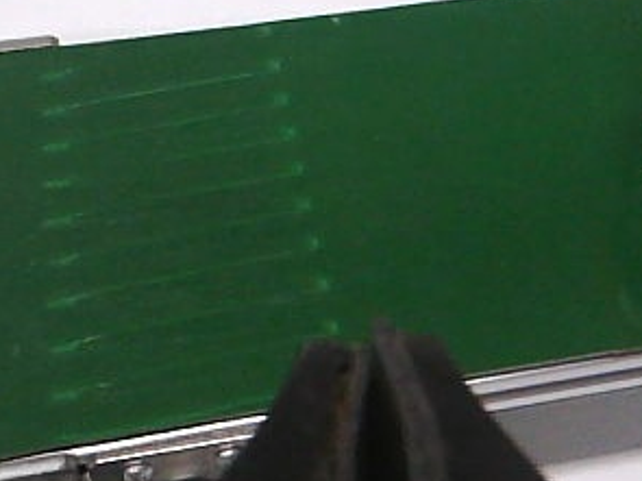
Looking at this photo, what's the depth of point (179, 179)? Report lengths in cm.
around 34 cm

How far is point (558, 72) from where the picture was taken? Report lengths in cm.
around 36 cm

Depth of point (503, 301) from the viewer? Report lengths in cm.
around 31 cm

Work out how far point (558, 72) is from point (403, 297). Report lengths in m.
around 0.10 m

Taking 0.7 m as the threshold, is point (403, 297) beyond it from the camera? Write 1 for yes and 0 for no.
0

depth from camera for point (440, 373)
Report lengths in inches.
around 4 in

